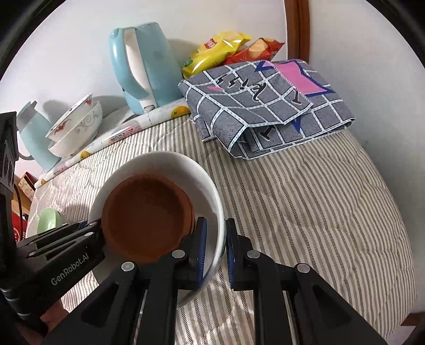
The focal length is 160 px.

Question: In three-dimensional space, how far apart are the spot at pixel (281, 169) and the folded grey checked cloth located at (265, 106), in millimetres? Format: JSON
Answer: {"estimate_mm": 103}

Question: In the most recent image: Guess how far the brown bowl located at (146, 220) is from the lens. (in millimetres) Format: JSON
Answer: {"estimate_mm": 118}

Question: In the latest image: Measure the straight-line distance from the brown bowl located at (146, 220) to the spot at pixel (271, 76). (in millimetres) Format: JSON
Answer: {"estimate_mm": 280}

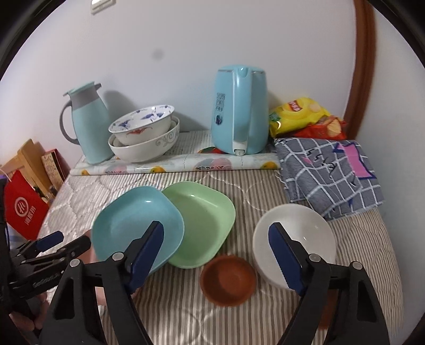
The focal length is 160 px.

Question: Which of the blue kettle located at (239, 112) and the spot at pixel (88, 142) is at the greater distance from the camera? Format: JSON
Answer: {"estimate": "spot at pixel (88, 142)"}

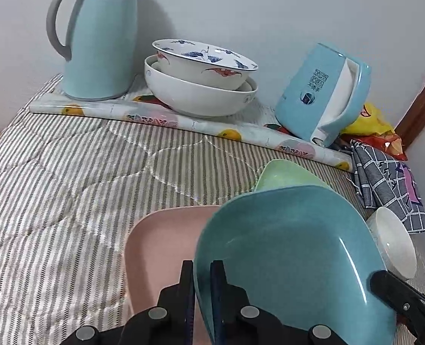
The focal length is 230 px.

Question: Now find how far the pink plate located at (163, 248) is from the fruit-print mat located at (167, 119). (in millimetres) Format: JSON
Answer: {"estimate_mm": 197}

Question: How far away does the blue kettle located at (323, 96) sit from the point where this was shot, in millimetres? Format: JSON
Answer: {"estimate_mm": 381}

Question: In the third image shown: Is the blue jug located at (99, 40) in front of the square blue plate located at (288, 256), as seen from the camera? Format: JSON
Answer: {"estimate": false}

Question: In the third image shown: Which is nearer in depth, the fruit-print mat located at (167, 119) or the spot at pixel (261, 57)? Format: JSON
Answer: {"estimate": "fruit-print mat located at (167, 119)"}

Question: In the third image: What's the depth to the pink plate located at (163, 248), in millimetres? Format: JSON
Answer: {"estimate_mm": 208}

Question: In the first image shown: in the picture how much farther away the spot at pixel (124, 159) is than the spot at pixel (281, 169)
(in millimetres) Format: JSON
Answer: {"estimate_mm": 63}

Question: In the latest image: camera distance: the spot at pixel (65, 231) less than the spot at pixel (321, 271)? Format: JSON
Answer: {"estimate": false}

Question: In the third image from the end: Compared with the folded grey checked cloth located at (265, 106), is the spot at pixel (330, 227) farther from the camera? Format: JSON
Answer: {"estimate": false}

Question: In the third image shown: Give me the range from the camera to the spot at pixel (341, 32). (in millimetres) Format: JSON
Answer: {"estimate_mm": 413}

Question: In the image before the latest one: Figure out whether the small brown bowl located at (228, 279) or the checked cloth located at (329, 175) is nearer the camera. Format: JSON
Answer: {"estimate": "small brown bowl"}

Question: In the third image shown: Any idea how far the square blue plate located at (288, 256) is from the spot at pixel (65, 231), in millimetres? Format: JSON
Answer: {"estimate_mm": 205}

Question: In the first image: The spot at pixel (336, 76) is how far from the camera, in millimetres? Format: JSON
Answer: {"estimate_mm": 276}

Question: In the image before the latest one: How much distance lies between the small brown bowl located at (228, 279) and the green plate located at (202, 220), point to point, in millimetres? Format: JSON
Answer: {"estimate_mm": 111}

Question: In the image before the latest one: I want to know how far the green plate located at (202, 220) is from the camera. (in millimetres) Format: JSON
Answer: {"estimate_mm": 275}

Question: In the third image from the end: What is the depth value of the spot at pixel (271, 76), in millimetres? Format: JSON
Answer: {"estimate_mm": 227}

